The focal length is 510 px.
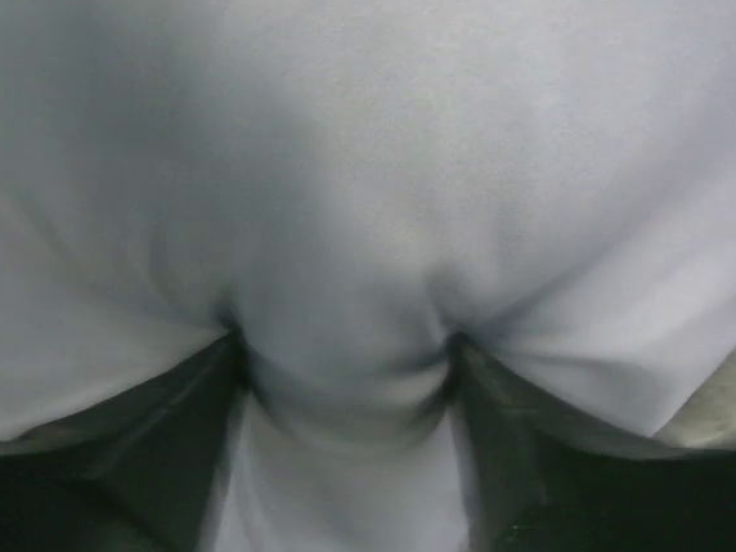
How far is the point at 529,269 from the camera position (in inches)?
4.67

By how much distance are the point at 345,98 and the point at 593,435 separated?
83 millimetres

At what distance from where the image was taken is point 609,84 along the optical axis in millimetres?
102

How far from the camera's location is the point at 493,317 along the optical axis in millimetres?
126

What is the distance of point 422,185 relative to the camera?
0.11m

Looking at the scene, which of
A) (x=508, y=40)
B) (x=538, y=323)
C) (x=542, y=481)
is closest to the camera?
(x=542, y=481)

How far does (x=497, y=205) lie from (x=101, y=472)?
90mm

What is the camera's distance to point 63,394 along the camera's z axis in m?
0.17

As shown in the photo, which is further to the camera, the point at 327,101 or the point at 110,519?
the point at 327,101

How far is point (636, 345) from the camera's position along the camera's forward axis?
0.442 ft

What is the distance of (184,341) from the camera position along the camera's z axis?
0.517 ft

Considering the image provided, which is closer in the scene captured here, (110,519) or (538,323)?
(110,519)

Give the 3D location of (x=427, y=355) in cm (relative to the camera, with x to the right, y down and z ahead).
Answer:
(1.5, 2.1, 13.1)

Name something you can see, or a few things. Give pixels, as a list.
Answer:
- pillowcase [354,129]

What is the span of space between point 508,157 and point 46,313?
14.6 centimetres

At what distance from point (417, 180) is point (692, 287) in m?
0.08

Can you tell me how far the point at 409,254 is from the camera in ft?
0.39

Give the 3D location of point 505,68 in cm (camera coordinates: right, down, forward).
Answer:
(2.8, -4.2, 10.3)
